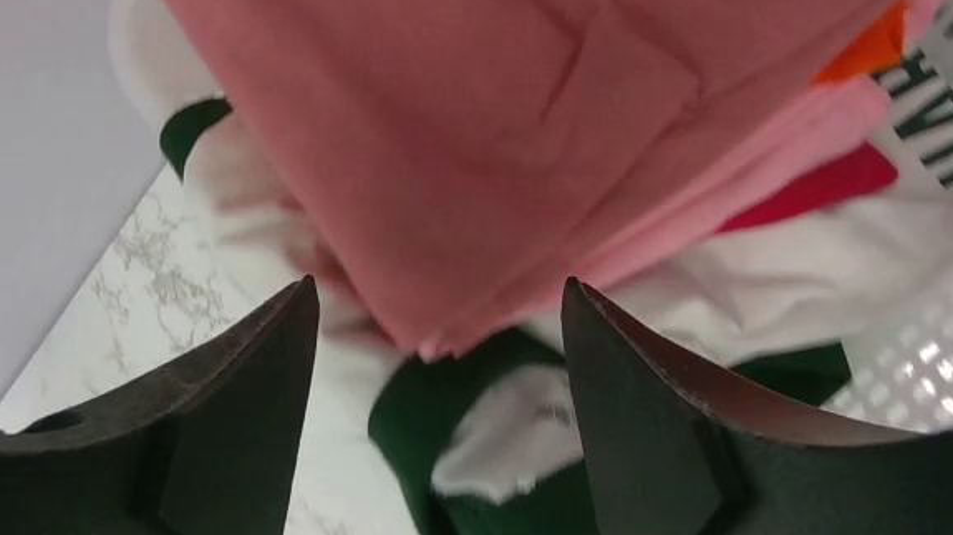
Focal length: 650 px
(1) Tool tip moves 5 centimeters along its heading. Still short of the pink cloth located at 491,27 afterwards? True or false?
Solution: True
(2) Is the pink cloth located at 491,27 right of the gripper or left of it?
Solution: Right
